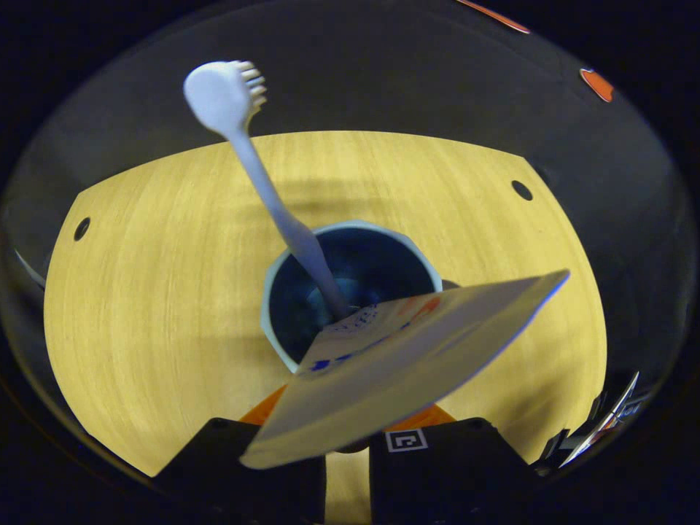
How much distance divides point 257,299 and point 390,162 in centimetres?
34.7

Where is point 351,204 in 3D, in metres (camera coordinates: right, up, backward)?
(0.003, 0.099, -0.340)

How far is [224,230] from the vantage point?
0.992ft

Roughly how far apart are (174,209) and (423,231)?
1.354 feet

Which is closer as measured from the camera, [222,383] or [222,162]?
[222,383]

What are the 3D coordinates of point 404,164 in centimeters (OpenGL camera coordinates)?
(10.2, 20.9, -39.5)

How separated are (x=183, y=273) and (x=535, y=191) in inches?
30.75

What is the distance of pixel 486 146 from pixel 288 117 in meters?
0.508

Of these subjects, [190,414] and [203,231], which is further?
[203,231]

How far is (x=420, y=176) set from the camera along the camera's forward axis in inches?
15.22

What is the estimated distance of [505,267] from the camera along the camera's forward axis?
0.326 metres

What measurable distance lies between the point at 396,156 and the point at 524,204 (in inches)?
12.48

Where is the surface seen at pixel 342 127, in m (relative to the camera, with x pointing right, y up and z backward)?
(-0.015, 0.323, -0.414)

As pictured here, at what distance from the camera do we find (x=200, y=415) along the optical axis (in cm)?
18.9

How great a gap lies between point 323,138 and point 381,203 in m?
0.212

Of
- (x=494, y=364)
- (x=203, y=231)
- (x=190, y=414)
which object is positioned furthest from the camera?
(x=203, y=231)

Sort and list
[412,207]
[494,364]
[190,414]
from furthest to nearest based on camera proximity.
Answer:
1. [412,207]
2. [494,364]
3. [190,414]

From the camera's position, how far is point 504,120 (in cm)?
37.4

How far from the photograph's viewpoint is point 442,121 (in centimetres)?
40.7

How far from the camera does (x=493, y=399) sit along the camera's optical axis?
23.4cm

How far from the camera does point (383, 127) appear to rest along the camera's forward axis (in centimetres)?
42.4

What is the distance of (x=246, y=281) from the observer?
27.7cm

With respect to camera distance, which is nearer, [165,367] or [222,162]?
[165,367]
